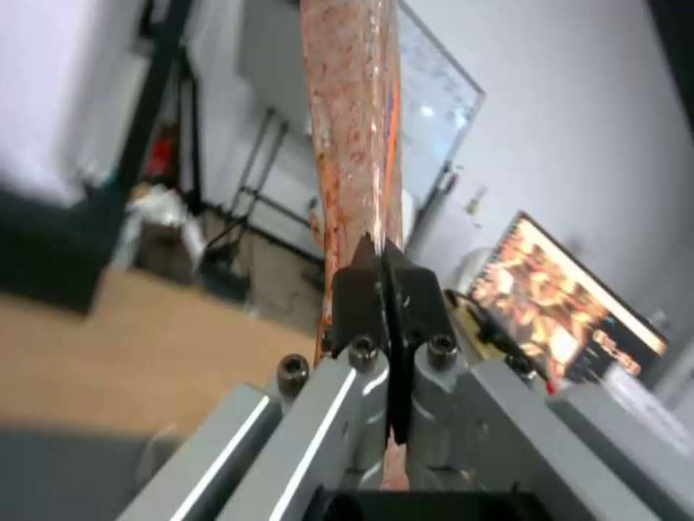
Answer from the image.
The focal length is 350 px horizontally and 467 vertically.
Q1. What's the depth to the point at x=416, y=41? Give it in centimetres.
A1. About 285.2 cm.

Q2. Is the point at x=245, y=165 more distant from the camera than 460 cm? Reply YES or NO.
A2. NO

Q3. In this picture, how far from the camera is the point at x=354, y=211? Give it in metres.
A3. 0.150 m.

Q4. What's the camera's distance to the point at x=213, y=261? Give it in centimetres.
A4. About 219.5 cm.

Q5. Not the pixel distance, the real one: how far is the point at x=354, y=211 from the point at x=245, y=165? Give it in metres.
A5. It comes to 2.947 m.

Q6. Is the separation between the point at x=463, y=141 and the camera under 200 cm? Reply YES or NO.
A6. NO

